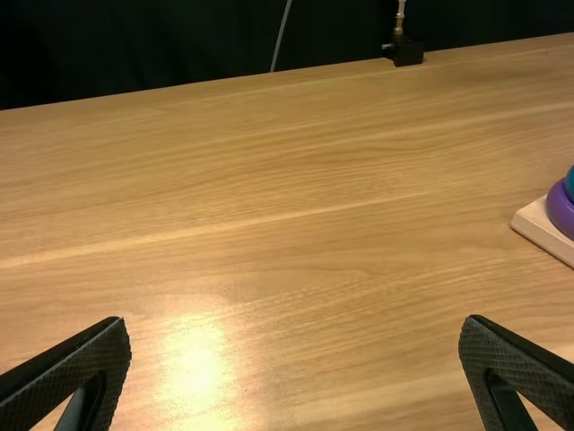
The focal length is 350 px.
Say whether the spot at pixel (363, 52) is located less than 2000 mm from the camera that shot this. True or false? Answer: true
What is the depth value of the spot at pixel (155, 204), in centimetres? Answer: 34.2 cm
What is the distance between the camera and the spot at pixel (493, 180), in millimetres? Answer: 331 mm
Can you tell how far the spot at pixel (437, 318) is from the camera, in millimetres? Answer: 230 mm
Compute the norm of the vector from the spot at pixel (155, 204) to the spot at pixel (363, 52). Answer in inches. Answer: 21.6 in
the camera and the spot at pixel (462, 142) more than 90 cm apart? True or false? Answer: false
